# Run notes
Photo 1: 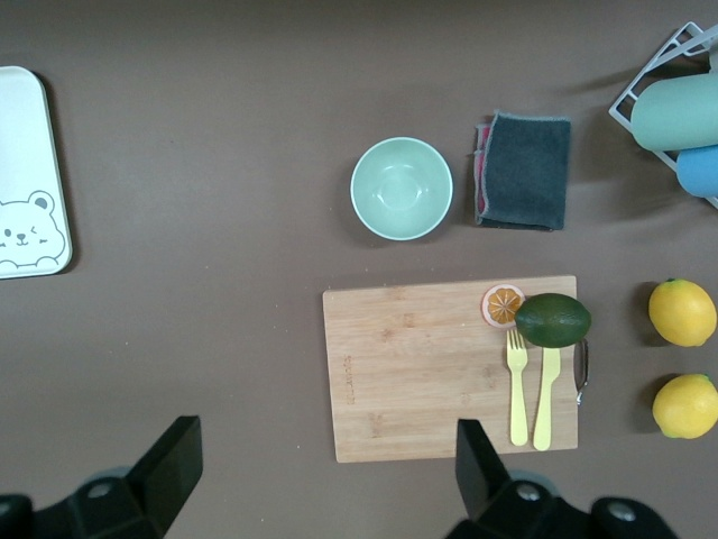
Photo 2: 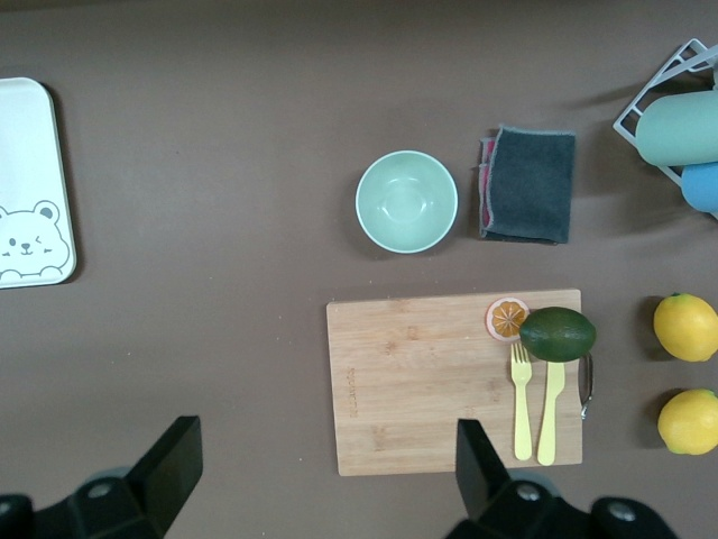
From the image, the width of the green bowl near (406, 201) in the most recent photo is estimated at 0.121 meters.
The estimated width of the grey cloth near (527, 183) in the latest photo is 0.117 meters.
